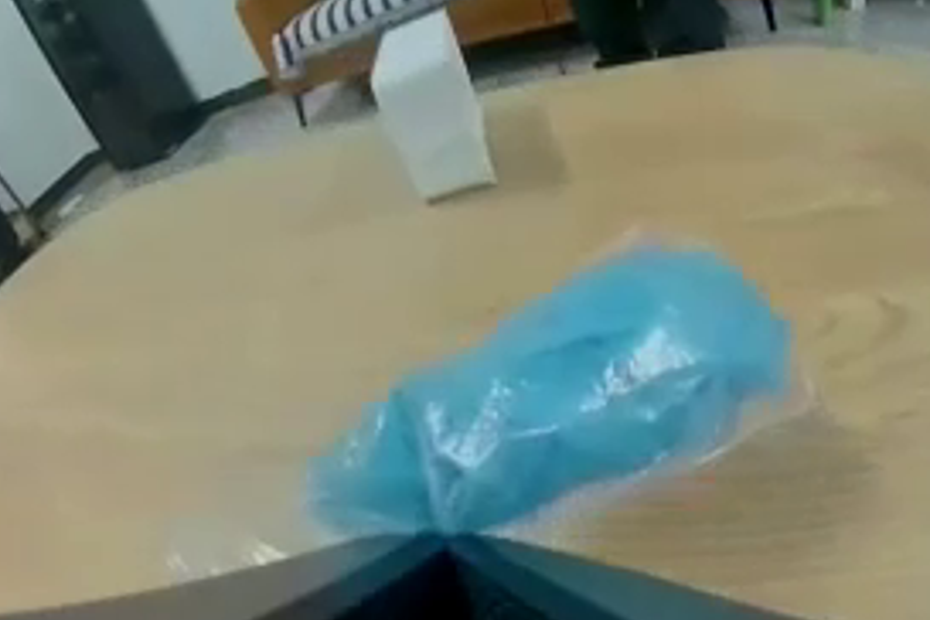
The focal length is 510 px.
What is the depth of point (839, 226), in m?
0.205
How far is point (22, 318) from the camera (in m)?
0.417
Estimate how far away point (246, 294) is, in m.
0.315
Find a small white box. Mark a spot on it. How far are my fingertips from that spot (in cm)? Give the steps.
Where the fingertips would meet: at (414, 528), depth ≈ 10.7 cm
Small white box: at (424, 90), depth ≈ 27.5 cm
Forward = object depth - fingertip depth = 27.5 - 10.7 = 16.8 cm
Right of the fingertips ≈ -0.5 cm
Down from the fingertips ≈ -16.2 cm
Distance = sqrt(forward^2 + right^2 + down^2) = sqrt(16.8^2 + (-0.5)^2 + (-16.2)^2) = 23.3 cm
